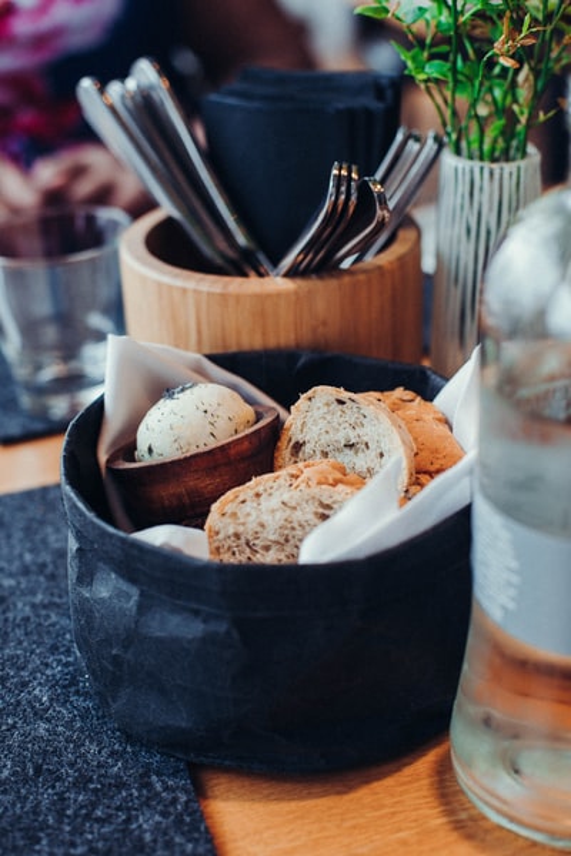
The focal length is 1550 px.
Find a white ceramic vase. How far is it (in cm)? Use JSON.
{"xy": [470, 244], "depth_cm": 94.0}
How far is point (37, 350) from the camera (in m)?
1.122
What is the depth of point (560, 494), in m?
0.659
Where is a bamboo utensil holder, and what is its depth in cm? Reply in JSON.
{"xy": [271, 300], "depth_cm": 88.4}
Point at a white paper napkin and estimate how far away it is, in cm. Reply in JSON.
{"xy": [340, 530], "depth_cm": 70.4}
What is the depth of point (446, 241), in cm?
95.5
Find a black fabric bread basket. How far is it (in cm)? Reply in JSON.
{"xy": [267, 619], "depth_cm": 69.8}
